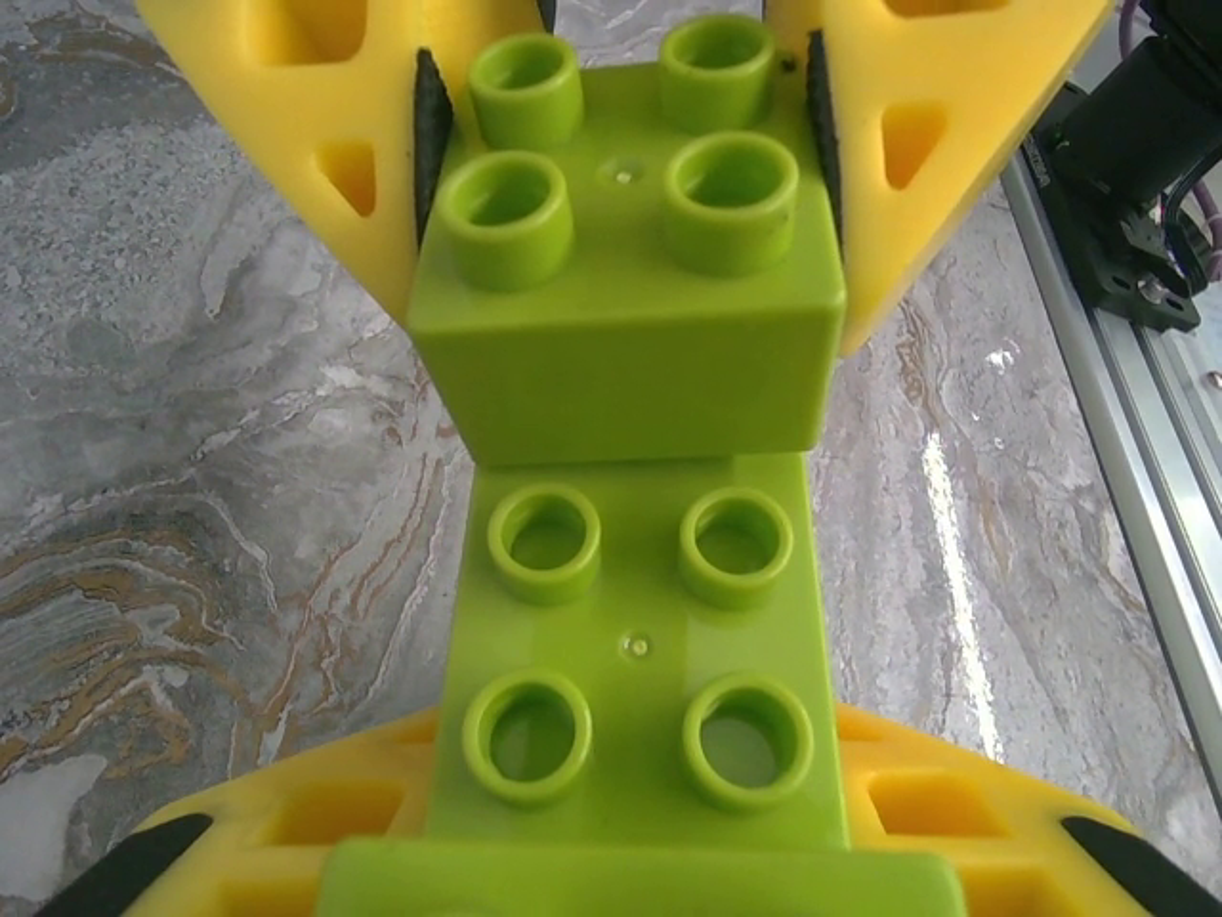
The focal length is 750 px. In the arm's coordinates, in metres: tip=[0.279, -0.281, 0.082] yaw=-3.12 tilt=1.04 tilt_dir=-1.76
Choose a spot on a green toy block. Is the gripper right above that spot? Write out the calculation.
Green toy block: pixel (640, 631)
Going straight down, the gripper lands at: (630, 741)
Error right in the image ≈ -0.012 m
Error up in the image ≈ 0.001 m
Image right, in the arm's axes = (cos(yaw), sin(yaw)) = (cos(-3.12), sin(-3.12)) = (-1.000, -0.022)
Image up, in the arm's axes = (-sin(yaw), cos(yaw)) = (0.022, -1.000)
Move = error right × image right + error up × image up = -0.012 × (-1.000, -0.022) + 0.001 × (0.022, -1.000) = (0.012, -0.001) m
Goal = tip + move = (0.279, -0.281) + (0.012, -0.001) = (0.291, -0.282) m
Length of the move = √(0.012² + (-0.001)²) = 0.012 m
Lined up (within 0.02 m)? 0.012 < 0.02, so yes
